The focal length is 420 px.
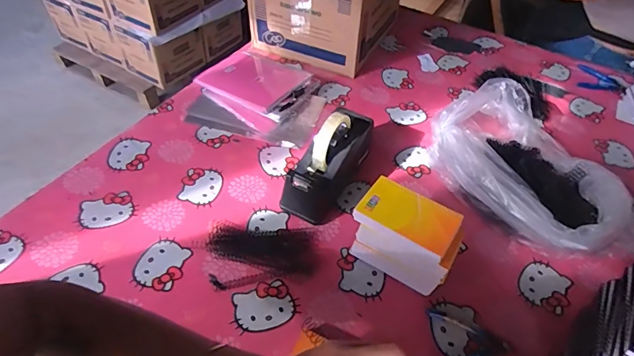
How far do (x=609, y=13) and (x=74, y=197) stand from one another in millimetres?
1279

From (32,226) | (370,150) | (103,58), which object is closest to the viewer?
(32,226)

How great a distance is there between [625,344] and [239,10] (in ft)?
8.002

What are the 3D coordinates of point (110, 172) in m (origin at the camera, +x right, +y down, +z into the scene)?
(-0.372, -0.011, 0.772)

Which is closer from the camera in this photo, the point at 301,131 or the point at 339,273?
the point at 339,273

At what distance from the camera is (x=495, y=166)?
0.719 m

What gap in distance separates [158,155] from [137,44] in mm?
1605

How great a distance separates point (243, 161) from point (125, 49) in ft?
5.927

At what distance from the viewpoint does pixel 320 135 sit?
2.241ft

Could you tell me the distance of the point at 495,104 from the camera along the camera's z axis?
0.872 metres

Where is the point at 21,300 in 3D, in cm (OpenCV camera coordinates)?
(-24.4, 10.1, 35.8)

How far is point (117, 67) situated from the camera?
91.76 inches

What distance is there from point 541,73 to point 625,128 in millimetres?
234

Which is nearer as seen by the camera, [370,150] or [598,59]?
[370,150]

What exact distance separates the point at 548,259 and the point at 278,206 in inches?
17.70

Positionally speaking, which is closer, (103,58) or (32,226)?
(32,226)

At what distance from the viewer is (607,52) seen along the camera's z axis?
1076mm

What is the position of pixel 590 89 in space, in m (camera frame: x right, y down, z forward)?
(0.681, -0.221, 1.026)

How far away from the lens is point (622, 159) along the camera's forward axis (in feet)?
2.804

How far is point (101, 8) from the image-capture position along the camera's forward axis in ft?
6.816

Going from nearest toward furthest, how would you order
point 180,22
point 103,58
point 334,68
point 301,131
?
point 301,131, point 334,68, point 180,22, point 103,58

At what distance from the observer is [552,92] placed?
1001 mm

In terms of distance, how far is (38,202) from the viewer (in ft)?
2.289
